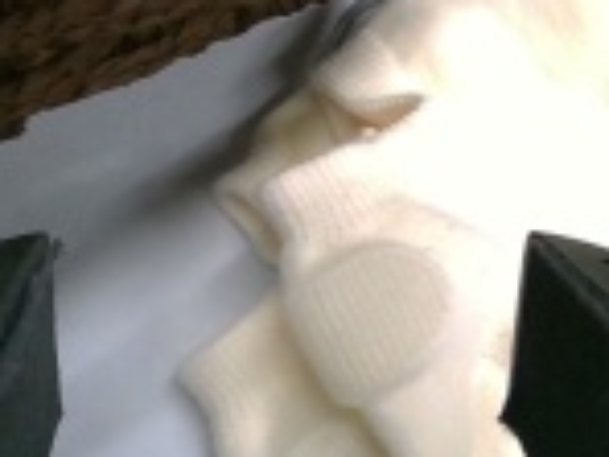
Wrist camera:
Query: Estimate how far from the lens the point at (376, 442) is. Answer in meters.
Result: I'd say 0.146 m.
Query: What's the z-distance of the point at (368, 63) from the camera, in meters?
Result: Approximately 0.161 m.
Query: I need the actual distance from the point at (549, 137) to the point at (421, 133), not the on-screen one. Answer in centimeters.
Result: Somewhere around 2.6 cm.
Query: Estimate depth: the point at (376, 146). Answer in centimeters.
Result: 14.1 cm, roughly.
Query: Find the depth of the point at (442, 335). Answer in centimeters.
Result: The depth is 12.2 cm.
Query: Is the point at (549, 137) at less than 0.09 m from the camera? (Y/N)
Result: N
